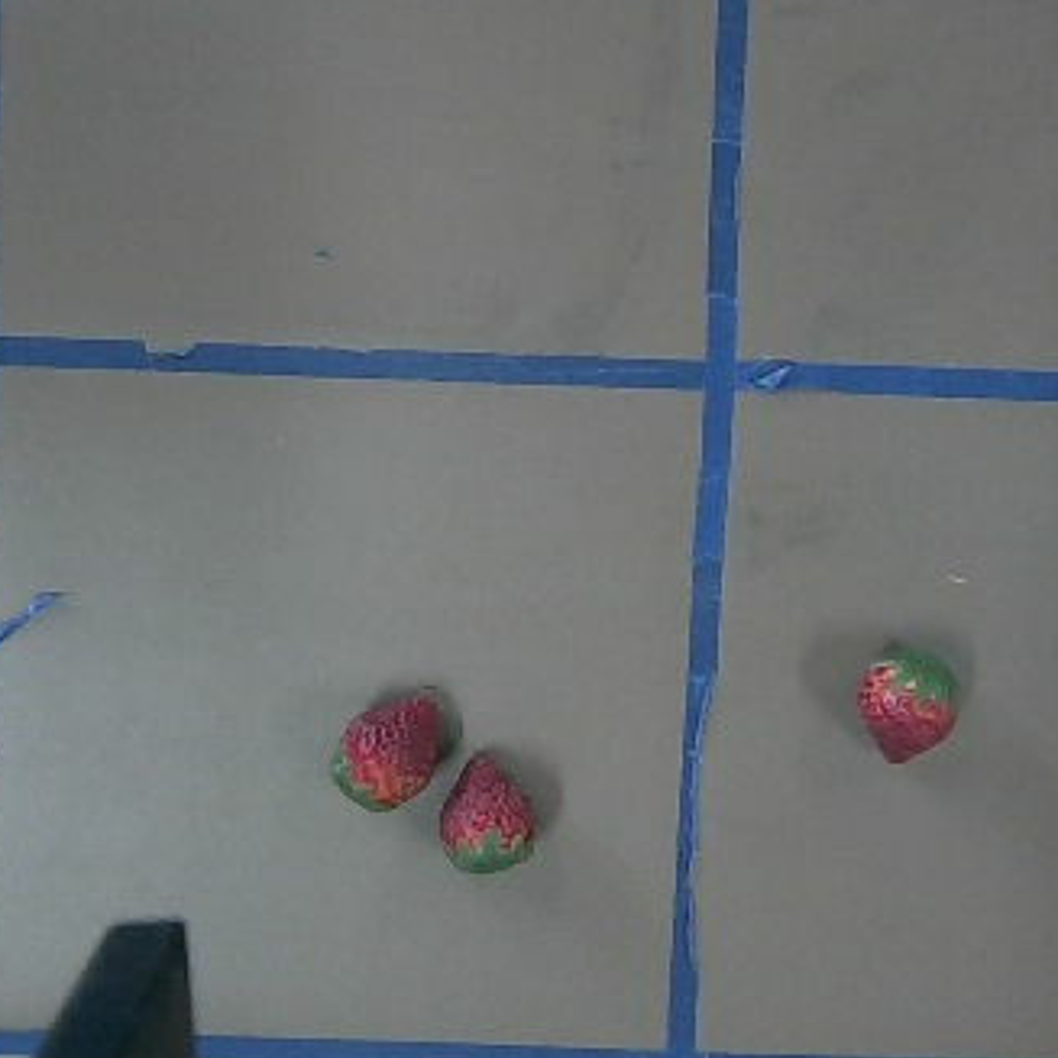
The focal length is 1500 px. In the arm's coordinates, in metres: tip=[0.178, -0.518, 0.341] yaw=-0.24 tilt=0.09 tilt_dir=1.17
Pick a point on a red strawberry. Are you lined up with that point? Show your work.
Red strawberry: at (490, 820)
Spot straight below the gripper: (560, 560)
Offset right in the picture ≈ -0.025 m
Offset up in the picture ≈ -0.081 m
Picture right, in the arm's axes = (cos(yaw), sin(yaw)) = (cos(-0.24), sin(-0.24)) = (0.971, -0.238)
Picture up, in the arm's axes = (-sin(yaw), cos(yaw)) = (0.238, 0.971)
Move = offset right × picture right + offset up × picture up = -0.025 × (0.971, -0.238) + (-0.081) × (0.238, 0.971) = (-0.044, -0.073) m
Target = tip + move = (0.178, -0.518) + (-0.044, -0.073) = (0.134, -0.591) m
Distance to move = √((-0.044)² + (-0.073)²) = 0.085 m
Lined up (within 0.02 m)? 0.085 ≥ 0.02, so no
